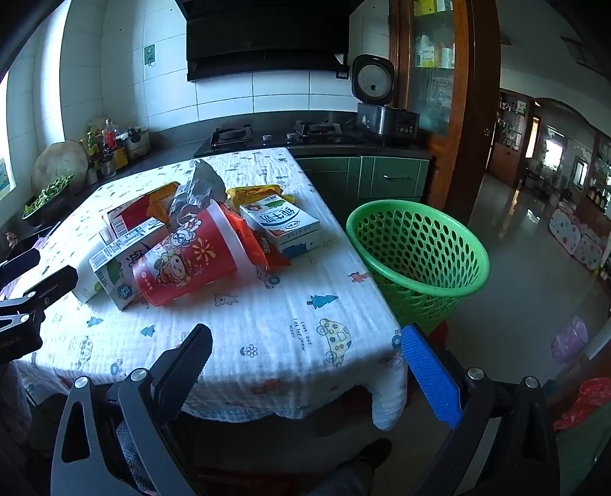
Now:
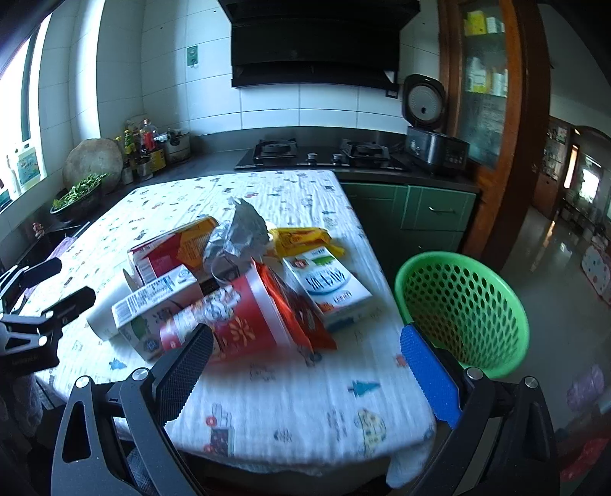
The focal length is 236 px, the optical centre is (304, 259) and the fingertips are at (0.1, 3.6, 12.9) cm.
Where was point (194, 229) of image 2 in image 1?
[161, 191]
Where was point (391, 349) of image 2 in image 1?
[345, 269]
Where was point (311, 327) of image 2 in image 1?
[266, 250]
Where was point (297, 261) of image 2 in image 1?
[252, 207]
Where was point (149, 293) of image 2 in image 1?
[122, 241]
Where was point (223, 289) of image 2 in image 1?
[187, 222]
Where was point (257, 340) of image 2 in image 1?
[217, 259]
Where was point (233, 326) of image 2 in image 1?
[196, 246]
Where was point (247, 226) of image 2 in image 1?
[206, 180]
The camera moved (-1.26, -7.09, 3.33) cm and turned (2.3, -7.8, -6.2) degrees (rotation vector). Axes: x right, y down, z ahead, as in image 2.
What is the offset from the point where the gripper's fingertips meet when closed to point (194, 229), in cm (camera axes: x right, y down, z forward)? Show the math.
Match in image 1: (161, 191)
Lens distortion: too large to triangulate
Estimated depth ≈ 29.5 cm
Right of the camera ≈ -15.0 cm
Down from the camera ≈ -4.1 cm
Offset = (right, down, depth) - fingertips = (-15.0, -4.1, 29.5) - (0.1, 3.6, 12.9) = (-15.1, -7.7, 16.6) cm
Between the fingers? no
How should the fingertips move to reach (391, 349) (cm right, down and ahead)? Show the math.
Match in image 1: (345, 269)
Lens distortion: too large to triangulate
Estimated depth ≈ 23.6 cm
Right of the camera ≈ 9.7 cm
Down from the camera ≈ 10.0 cm
Offset = (right, down, depth) - fingertips = (9.7, 10.0, 23.6) - (0.1, 3.6, 12.9) = (9.6, 6.4, 10.7) cm
Between the fingers? no
